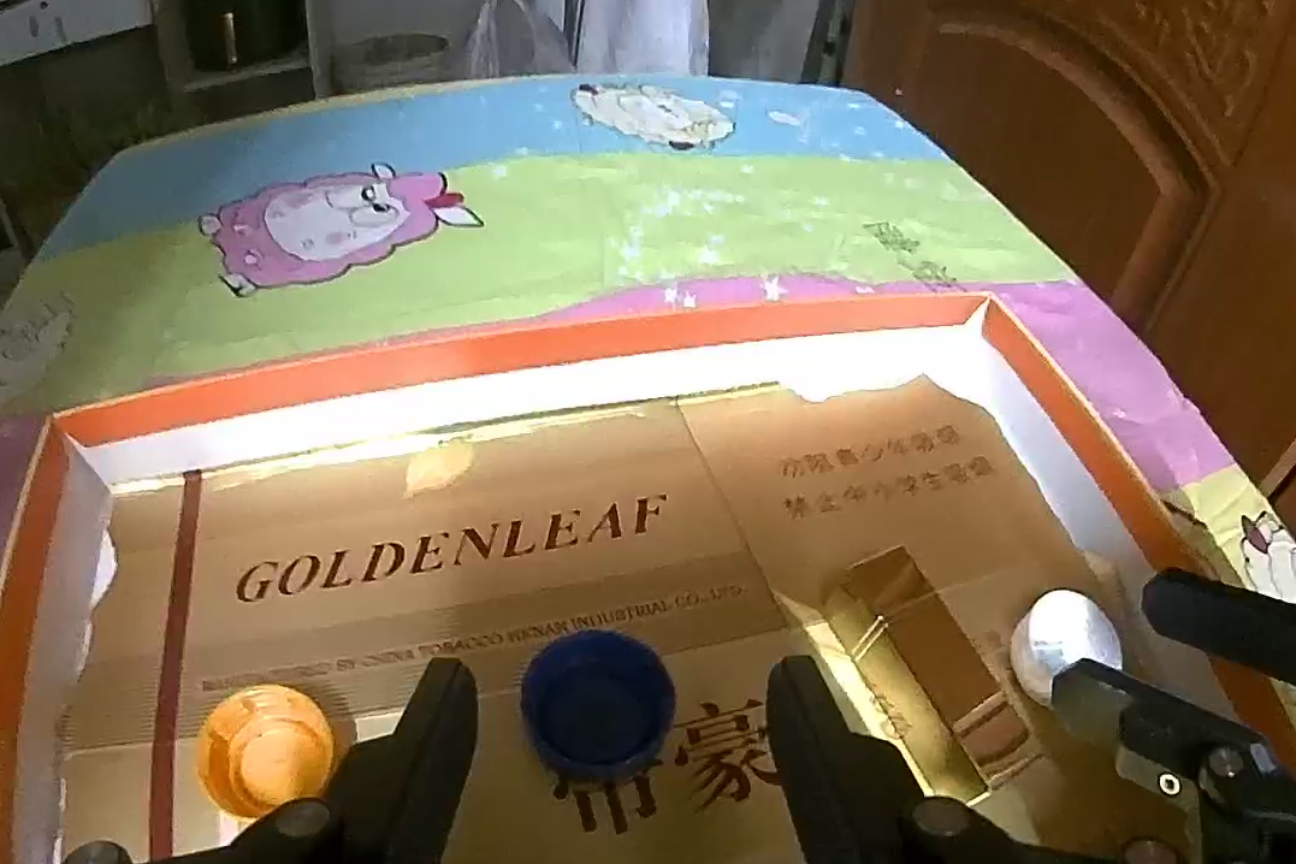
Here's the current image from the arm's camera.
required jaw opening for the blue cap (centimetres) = 3.0
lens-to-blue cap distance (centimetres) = 14.6
